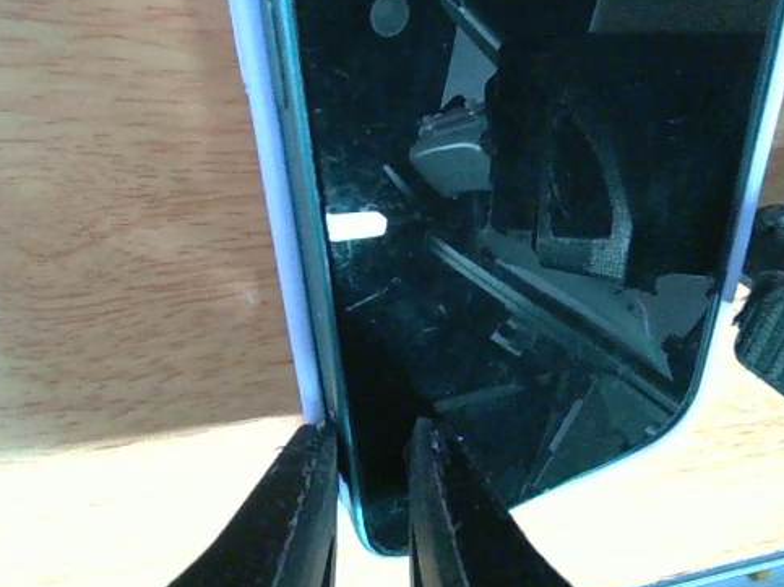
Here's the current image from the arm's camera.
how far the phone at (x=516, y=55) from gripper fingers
6.1 cm away.
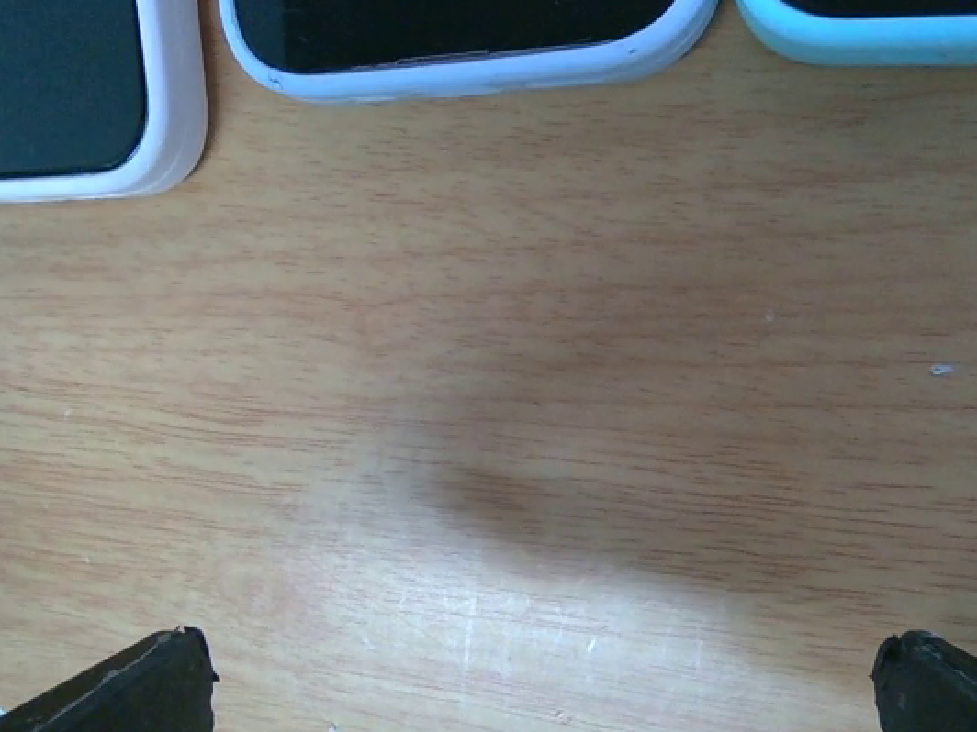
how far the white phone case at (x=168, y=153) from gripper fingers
10.1 cm away.
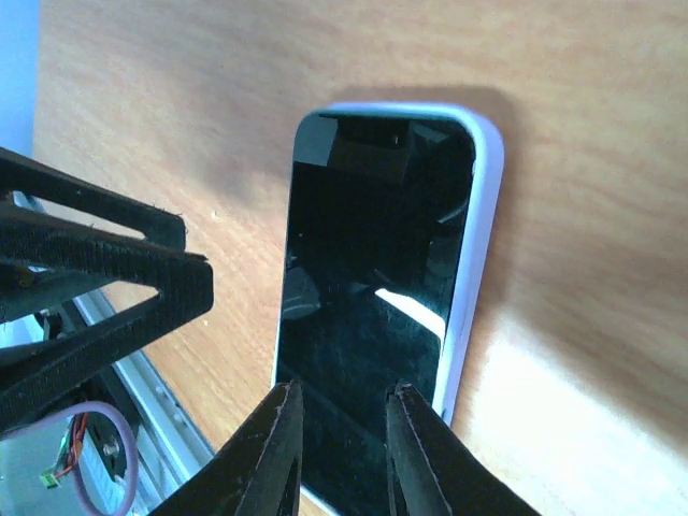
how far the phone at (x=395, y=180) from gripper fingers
6.8 cm away.
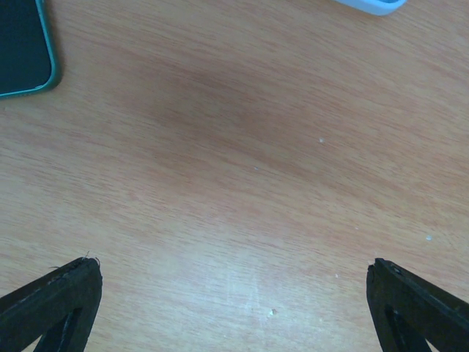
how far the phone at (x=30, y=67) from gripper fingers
14.4 cm away.
